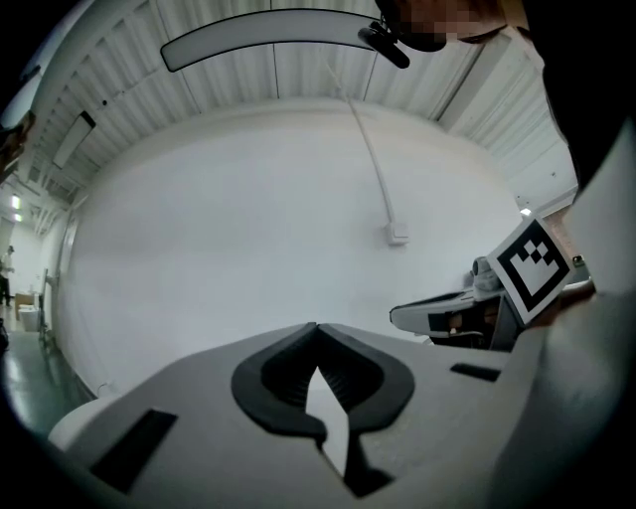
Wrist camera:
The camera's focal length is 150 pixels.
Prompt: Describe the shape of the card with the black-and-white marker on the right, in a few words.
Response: Flat and square

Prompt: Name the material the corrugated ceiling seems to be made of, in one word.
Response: Metal

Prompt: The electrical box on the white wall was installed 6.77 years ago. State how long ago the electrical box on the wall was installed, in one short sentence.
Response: The electrical box was installed 6.77 years ago.

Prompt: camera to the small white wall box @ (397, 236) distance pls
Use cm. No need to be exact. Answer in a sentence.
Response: The camera's distance to the small white wall box @ (397, 236) comes out to 56 centimetres.

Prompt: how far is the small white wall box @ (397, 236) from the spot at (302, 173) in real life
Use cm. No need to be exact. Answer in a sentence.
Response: Measured in 3D, the distance from the spot at (302, 173) to the small white wall box @ (397, 236) is 48 centimetres.

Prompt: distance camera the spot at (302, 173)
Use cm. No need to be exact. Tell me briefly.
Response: The spot at (302, 173) sits 61 centimetres from the camera.

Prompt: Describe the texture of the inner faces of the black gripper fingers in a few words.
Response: Fine ridges

